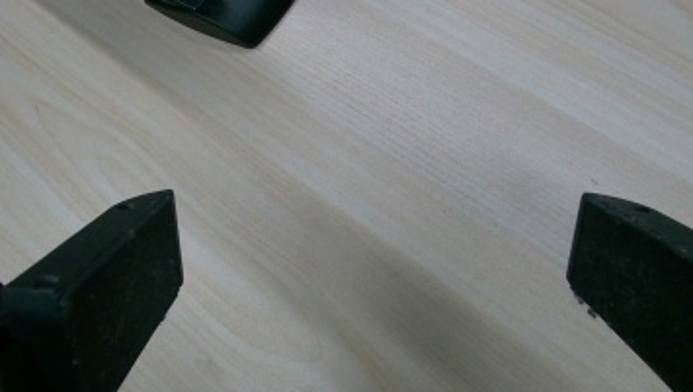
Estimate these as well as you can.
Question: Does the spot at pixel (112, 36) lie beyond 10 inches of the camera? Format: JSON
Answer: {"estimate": false}

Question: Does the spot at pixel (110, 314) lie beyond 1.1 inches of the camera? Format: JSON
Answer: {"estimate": true}

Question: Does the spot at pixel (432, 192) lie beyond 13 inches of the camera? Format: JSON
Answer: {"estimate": false}

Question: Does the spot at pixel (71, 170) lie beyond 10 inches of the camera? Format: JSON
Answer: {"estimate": false}

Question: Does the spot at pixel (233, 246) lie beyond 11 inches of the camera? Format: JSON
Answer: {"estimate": false}

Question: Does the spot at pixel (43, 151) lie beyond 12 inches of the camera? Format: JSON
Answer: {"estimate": false}

